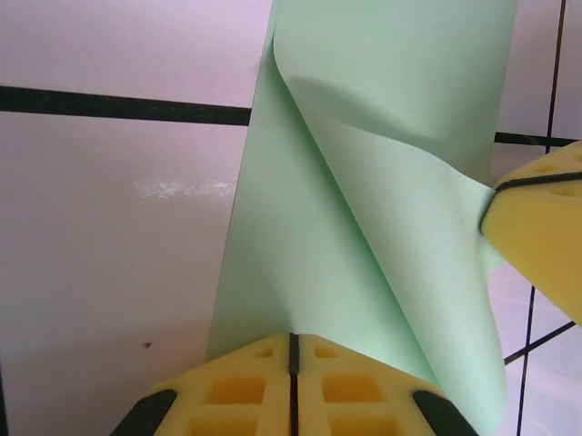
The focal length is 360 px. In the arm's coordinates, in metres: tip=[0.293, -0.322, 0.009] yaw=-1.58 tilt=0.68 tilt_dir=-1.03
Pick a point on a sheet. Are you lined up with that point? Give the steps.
Sheet: pixel (363, 136)
Going straight down, the gripper lands at: (289, 347)
Gap right in the image ≈ 0.008 m
Gap up in the image ≈ 0.054 m
Image right, in the arm's axes = (cos(yaw), sin(yaw)) = (cos(-1.58), sin(-1.58)) = (-0.009, -1.000)
Image up, in the arm's axes = (-sin(yaw), cos(yaw)) = (1.000, -0.009)
Move = gap right × image right + gap up × image up = 0.008 × (-0.009, -1.000) + 0.054 × (1.000, -0.009) = (0.054, -0.008) m
Goal = tip + move = (0.293, -0.322) + (0.054, -0.008) = (0.347, -0.330) m
Distance to move = √(0.054² + (-0.008)²) = 0.055 m
Lined up (within 0.02 m)? 0.055 ≥ 0.02, so no
